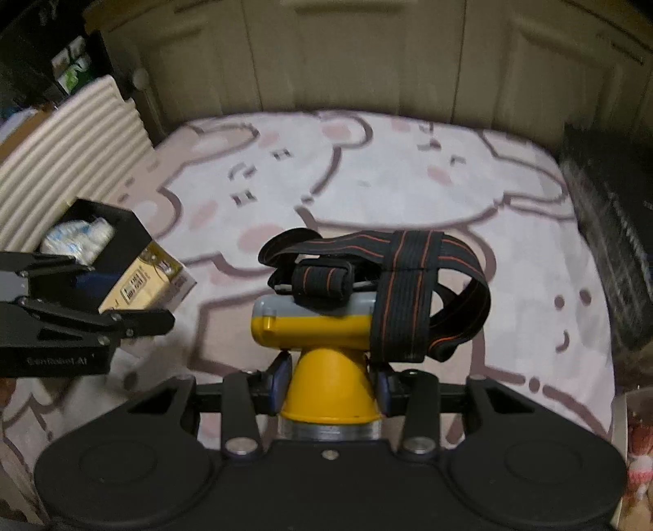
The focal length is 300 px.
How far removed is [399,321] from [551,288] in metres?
0.252

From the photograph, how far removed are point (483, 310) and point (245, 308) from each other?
0.208 meters

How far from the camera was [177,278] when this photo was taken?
18.7 centimetres

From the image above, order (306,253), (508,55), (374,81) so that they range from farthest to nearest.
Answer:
1. (374,81)
2. (508,55)
3. (306,253)

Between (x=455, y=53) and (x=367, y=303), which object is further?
(x=455, y=53)

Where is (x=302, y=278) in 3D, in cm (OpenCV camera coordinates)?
(-1.2, -0.1, 12.0)

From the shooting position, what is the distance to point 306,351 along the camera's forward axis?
0.122 metres

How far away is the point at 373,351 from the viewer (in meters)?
0.106

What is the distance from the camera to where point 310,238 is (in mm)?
151

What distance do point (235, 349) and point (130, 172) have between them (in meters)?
0.460

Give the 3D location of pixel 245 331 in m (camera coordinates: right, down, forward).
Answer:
(-0.075, 0.042, 0.249)

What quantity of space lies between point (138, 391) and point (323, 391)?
0.214m

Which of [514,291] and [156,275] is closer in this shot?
[156,275]

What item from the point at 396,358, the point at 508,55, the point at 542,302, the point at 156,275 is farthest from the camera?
the point at 508,55

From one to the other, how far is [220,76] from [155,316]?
51.5 cm

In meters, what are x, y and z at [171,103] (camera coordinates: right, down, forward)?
(-0.359, -0.395, 0.516)

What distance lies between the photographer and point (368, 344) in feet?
0.376

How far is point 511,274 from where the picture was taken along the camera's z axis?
10.42 inches

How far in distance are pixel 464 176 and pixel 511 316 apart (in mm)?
205

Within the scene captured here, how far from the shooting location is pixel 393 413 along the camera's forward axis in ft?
0.298

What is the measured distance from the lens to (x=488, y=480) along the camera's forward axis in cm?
4.1

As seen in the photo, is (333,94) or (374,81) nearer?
(374,81)

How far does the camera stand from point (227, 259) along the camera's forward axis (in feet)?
0.969
